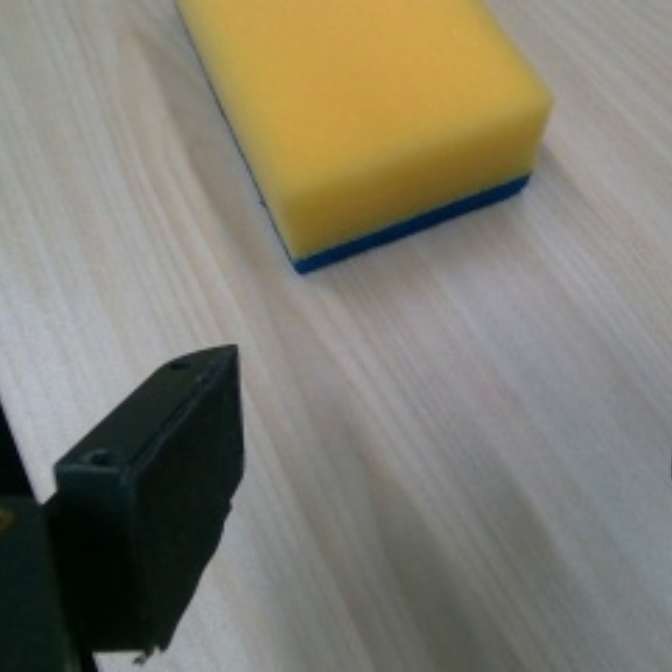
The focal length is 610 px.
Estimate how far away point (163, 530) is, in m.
0.069
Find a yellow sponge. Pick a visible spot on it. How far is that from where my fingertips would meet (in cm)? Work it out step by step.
Where the fingertips would meet: pixel (447, 371), depth ~ 11.2 cm
Yellow sponge: pixel (382, 93), depth ~ 14.0 cm
Ahead = object depth - fingertip depth = 14.0 - 11.2 = 2.8 cm
Right of the fingertips ~ -1.3 cm
Down from the fingertips ~ -6.2 cm
Distance = sqrt(ahead**2 + right**2 + down**2) = sqrt(2.8**2 + (-1.3)**2 + (-6.2)**2) = 6.9 cm
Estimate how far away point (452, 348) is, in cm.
15.3
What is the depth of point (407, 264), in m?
0.162
